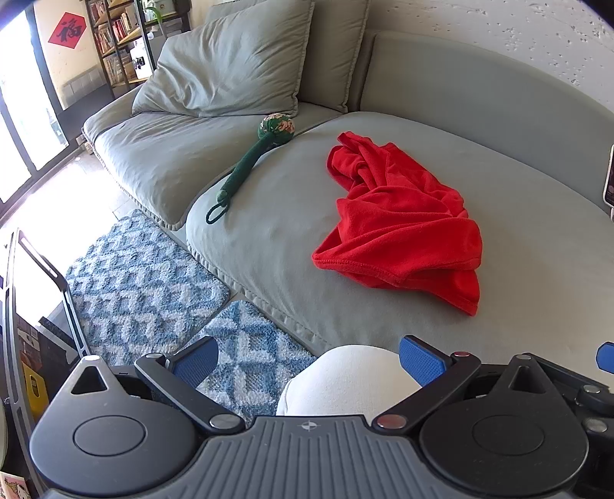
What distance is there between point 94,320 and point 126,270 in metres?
0.221

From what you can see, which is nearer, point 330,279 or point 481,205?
point 330,279

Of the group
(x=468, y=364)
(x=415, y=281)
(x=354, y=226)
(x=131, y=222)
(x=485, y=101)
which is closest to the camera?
(x=468, y=364)

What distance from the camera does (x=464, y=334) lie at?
9.95 inches

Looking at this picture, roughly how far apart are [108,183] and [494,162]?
1897 millimetres

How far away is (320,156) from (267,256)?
0.264 metres

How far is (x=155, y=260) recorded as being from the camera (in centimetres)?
88.2

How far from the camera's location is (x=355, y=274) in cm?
26.8

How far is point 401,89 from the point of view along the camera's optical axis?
0.662 metres

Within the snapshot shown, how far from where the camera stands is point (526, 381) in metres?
0.072

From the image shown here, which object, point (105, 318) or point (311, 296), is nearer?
point (311, 296)

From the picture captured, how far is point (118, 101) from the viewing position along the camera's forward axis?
0.966m

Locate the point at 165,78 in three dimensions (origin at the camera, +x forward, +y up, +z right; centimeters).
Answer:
(85.9, 77.1, -59.1)

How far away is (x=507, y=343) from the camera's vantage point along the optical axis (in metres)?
0.238

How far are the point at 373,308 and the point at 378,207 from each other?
4.10 inches

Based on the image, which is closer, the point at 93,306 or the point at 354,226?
the point at 354,226

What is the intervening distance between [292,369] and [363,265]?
0.441 meters

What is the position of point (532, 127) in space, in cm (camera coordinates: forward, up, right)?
(47.5, 34.6, 54.9)

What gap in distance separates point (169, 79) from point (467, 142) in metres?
1.083

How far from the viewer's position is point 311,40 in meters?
0.635

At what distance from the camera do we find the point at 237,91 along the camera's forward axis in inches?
27.69

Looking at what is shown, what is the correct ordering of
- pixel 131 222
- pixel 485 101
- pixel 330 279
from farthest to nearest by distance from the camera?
pixel 131 222
pixel 485 101
pixel 330 279

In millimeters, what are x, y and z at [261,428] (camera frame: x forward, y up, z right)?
(56, -36, -11)
